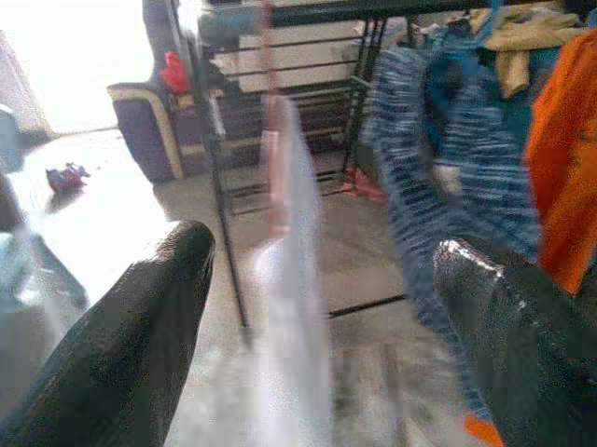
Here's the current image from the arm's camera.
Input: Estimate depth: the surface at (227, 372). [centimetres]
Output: 93.2 centimetres
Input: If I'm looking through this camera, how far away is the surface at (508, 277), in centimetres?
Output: 7.4 centimetres
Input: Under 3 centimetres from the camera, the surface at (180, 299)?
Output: nope
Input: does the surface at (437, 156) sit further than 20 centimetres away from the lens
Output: yep
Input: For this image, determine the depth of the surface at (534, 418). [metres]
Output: 0.064 metres
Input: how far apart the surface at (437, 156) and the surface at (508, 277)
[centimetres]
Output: 39.9 centimetres
